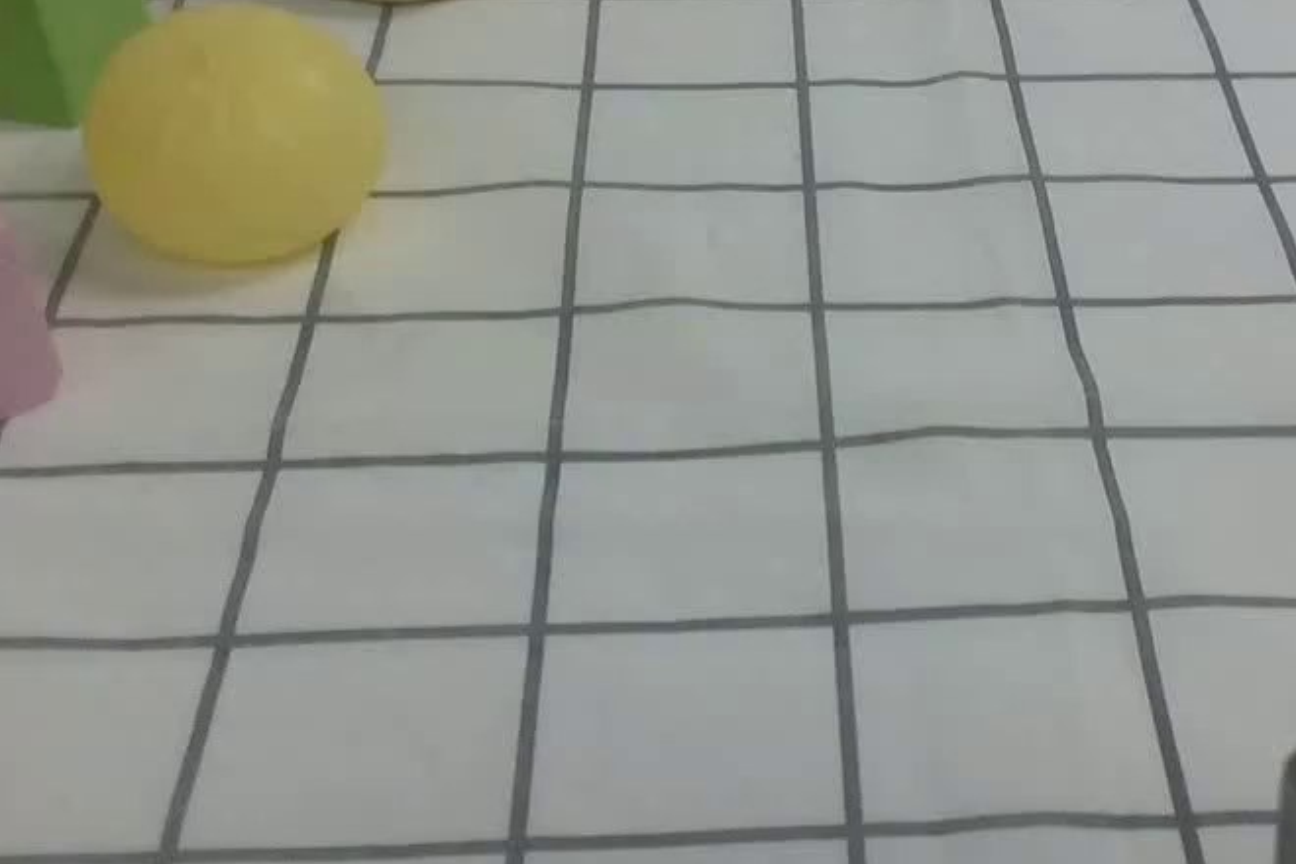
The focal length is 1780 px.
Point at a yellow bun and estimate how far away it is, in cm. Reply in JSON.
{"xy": [238, 105], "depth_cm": 32.6}
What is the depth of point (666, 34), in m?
0.410
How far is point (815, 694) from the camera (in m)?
0.271
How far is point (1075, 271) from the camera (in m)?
0.348
